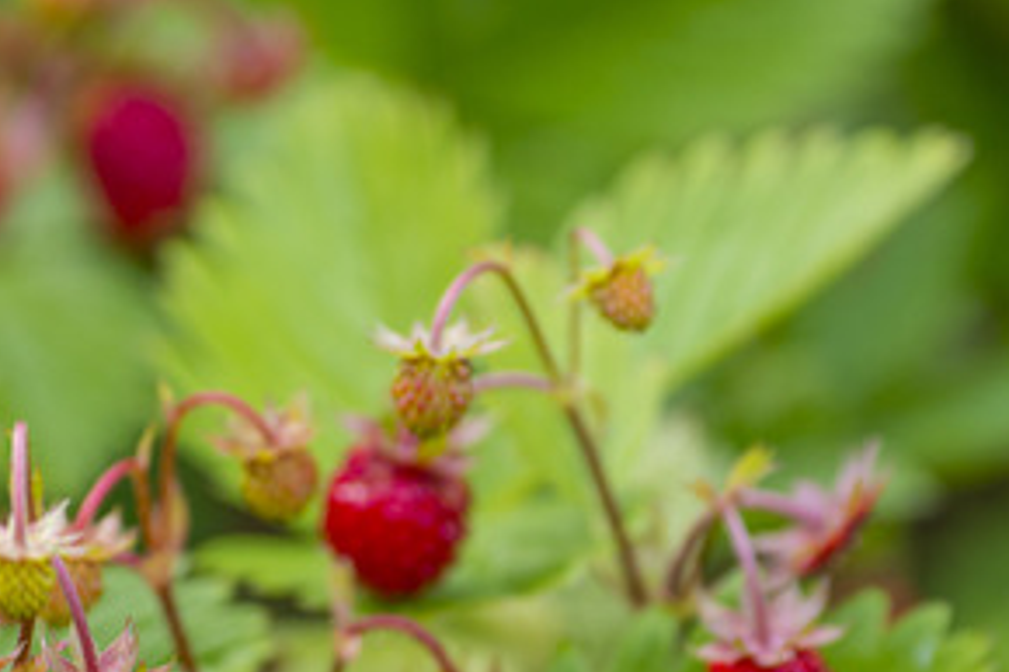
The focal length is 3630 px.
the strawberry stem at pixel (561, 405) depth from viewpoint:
301 millimetres
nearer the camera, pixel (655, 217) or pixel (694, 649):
pixel (694, 649)
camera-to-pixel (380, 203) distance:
350 millimetres
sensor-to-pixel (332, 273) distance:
343 millimetres
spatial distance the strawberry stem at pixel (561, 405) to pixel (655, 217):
48 millimetres
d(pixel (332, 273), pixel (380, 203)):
12 millimetres
